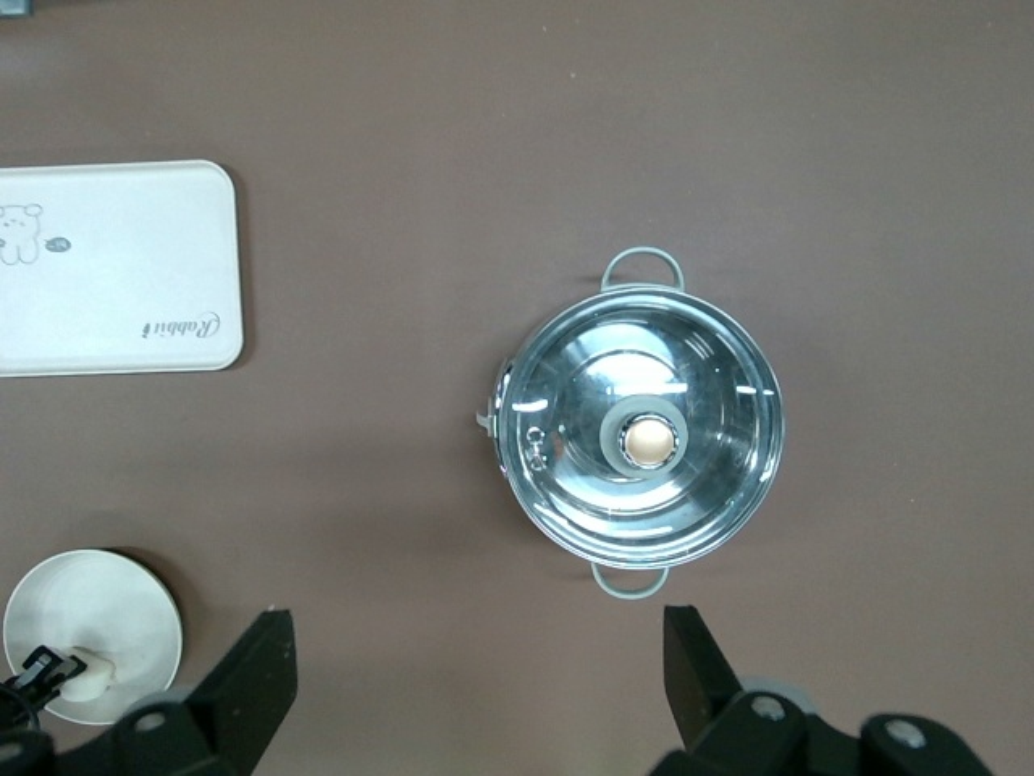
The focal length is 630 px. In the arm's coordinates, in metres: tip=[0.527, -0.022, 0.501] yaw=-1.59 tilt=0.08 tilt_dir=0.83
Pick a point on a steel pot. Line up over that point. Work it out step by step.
Steel pot: at (634, 419)
Spot straight below the gripper: (532, 428)
Gap right in the picture ≈ 0.081 m
Gap up in the picture ≈ 0.018 m
Picture right, in the arm's axes = (cos(yaw), sin(yaw)) = (cos(-1.59), sin(-1.59)) = (-0.019, -1.000)
Picture up, in the arm's axes = (-sin(yaw), cos(yaw)) = (1.000, -0.019)
Move = gap right · picture right + gap up · picture up = 0.081 · (-0.019, -1.000) + 0.018 · (1.000, -0.019) = (0.016, -0.081) m
Goal = tip + move = (0.527, -0.022) + (0.016, -0.081) = (0.543, -0.103) m
Distance to move = √(0.016² + (-0.081)²) = 0.083 m
Lined up before moving (within 0.02 m)? 0.083 ≥ 0.02, so no
